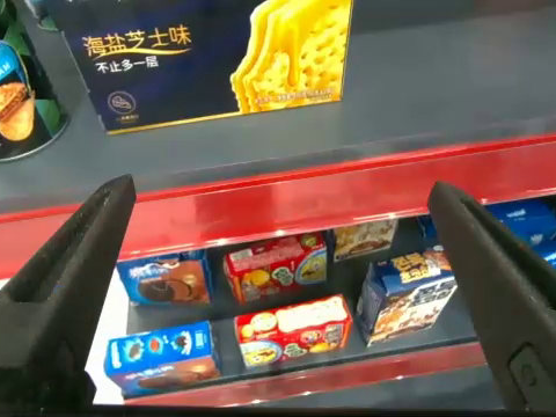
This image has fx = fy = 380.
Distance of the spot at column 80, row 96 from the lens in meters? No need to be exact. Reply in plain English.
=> Close to 0.24 meters.
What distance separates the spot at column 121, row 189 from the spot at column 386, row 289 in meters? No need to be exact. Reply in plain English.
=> Roughly 0.33 meters.
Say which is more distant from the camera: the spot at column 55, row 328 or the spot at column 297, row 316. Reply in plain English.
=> My answer is the spot at column 297, row 316.
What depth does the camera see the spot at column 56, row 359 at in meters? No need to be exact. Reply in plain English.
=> Roughly 0.07 meters.
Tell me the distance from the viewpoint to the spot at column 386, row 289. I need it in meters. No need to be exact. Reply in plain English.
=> The camera is 0.39 meters from the spot at column 386, row 289.
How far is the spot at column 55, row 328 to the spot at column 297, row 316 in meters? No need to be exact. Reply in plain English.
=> Approximately 0.38 meters.
